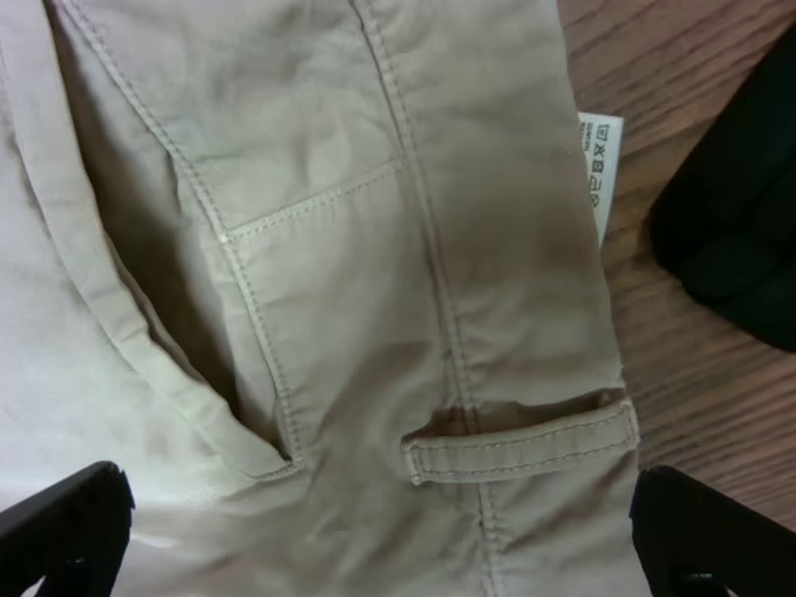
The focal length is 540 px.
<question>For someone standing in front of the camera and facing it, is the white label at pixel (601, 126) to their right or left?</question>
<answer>Left</answer>
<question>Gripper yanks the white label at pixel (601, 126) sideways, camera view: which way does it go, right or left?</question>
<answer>Left</answer>
